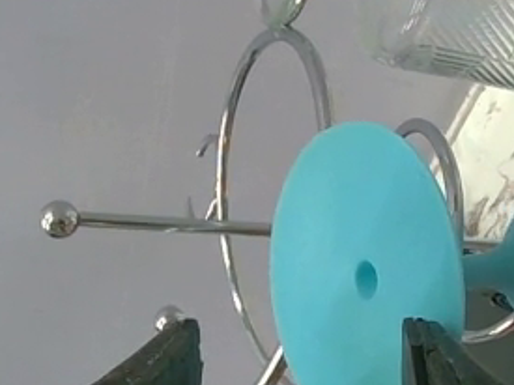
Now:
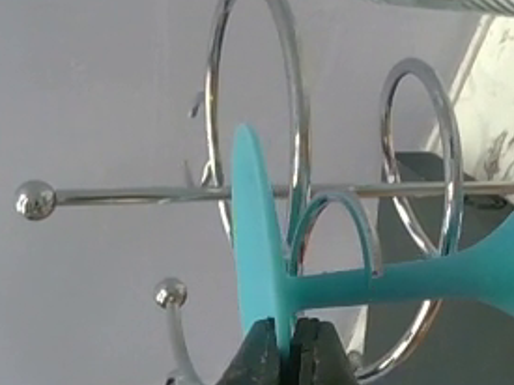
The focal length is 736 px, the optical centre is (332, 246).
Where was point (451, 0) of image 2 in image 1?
[461, 70]
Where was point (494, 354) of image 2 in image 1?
out of view
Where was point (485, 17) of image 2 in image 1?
[474, 89]
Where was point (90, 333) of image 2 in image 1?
[60, 364]
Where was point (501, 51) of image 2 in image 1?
[488, 121]
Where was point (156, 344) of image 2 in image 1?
hidden
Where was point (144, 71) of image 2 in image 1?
[147, 111]
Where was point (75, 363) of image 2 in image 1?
out of view
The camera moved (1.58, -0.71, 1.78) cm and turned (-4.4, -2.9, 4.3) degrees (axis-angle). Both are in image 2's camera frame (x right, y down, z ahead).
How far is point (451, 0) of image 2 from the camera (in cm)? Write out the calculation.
Match in image 1: (461, 70)
Lens distortion: small
Without the rotation = (461, 70) rotated by (4.4, 2.9, -4.3) degrees = (487, -4)
Shift in x = 487 − 451 = 36 px
Pixels from centre = 487 − 332 = 155 px
Depth = (focal length × move right − pixels from centre × move ahead) ÷ shift = (736 × 1.58 − 155 × 1.78) ÷ 36 = (1162.88 − 275.9) ÷ 36 = 886.98 ÷ 36 = 24.6 cm
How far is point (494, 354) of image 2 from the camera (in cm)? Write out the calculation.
Match in image 1: out of view, so can't triangulate
Depth by eye ≈ 47.8 cm
